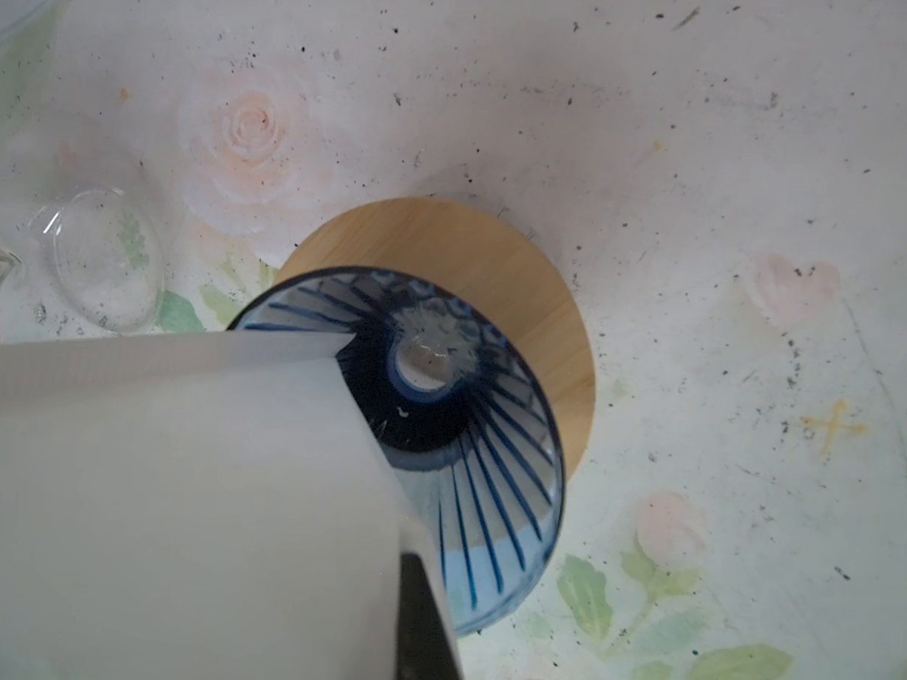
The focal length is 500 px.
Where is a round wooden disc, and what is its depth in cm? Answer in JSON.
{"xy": [434, 239], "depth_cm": 16.0}
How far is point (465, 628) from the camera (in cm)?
12.9
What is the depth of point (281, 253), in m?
0.30
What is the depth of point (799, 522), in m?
0.25
